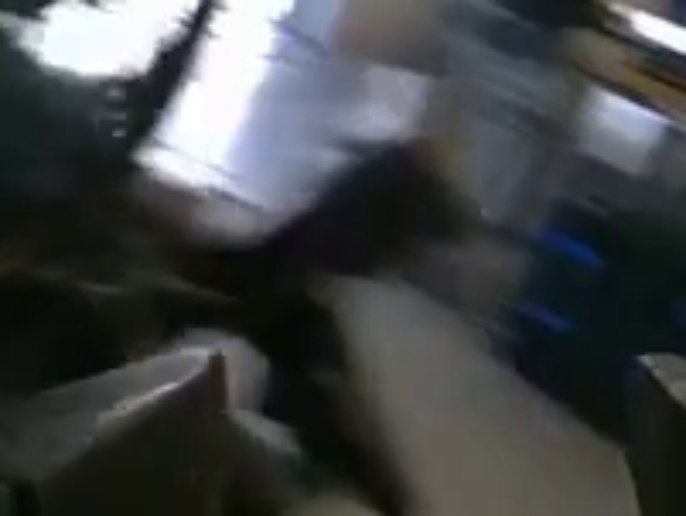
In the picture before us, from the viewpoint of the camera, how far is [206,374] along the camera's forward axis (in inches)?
3.99

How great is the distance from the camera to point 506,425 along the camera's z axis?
107.31 inches

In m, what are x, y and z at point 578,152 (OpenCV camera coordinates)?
(0.688, -0.312, 3.223)

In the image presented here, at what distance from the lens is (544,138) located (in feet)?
10.702

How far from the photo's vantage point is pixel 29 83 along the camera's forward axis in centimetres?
24.6

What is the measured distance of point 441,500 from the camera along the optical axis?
7.622ft

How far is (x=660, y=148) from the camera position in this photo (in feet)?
10.126

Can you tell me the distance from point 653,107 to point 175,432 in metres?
3.044

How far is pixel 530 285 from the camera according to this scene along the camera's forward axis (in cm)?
303.1

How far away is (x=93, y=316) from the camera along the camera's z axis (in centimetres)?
24.8

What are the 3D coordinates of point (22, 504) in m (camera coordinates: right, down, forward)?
(-0.020, 0.015, 0.070)

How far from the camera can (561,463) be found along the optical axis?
266.1 cm

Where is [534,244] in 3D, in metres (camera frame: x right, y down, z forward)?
(0.521, -0.041, 3.020)

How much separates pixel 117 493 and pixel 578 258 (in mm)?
2922
